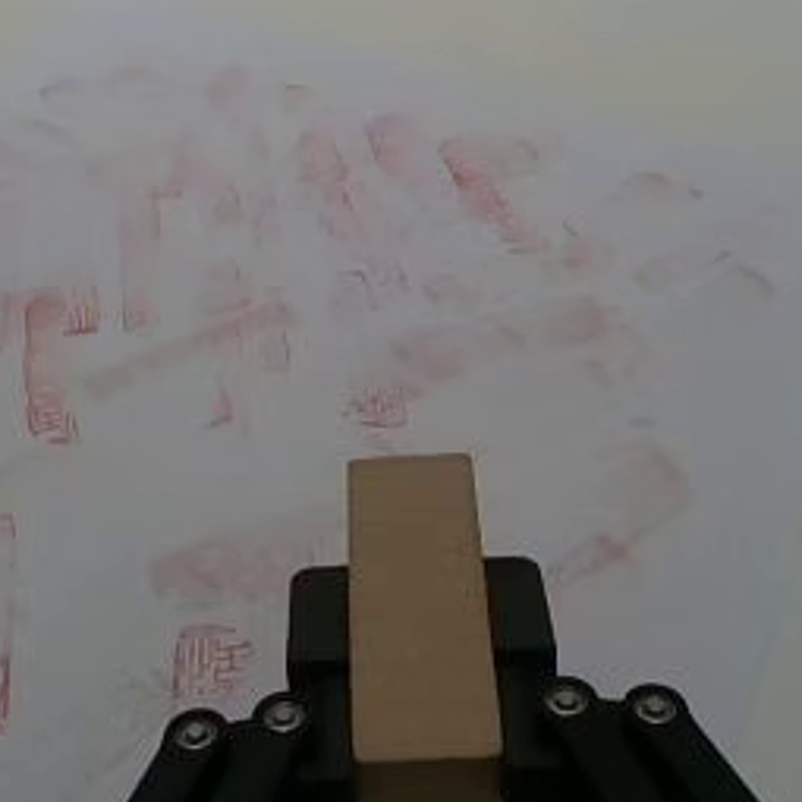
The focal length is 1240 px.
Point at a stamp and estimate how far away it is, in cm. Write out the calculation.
Location: (419, 605)
Edges: (347, 659), (491, 652)
Apparent size = sqrt((491 - 347)^2 + (659 - 652)^2) = 144 px
Actual size ≈ 1.8 cm
Depth = focal length * actual size / apparent size = 1240 * 1.8 / 144 = 15.5 cm
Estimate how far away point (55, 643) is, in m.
0.196
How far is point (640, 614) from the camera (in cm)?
20.2
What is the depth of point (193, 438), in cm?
22.7
